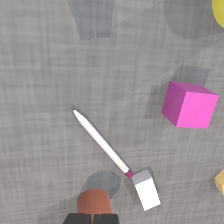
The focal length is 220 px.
Prompt: I'd like the distance from the camera to the block located at [188, 105]. (in cm) A rough figure will do. Write numbers in words.
Response: Twenty centimetres

Prompt: The spot at pixel [222, 110] and the spot at pixel [7, 97]: which is further from the camera?
Response: The spot at pixel [222, 110]

Prompt: Tell me the distance from the viewpoint to the pen located at [102, 143]. (in cm) A rough figure will do. Write numbers in words.
Response: Twenty-three centimetres

Prompt: How far into the scene is the spot at pixel [214, 19], counting from the camera in cm? A rough figure will do. Write numbers in words.
Response: Twenty-one centimetres

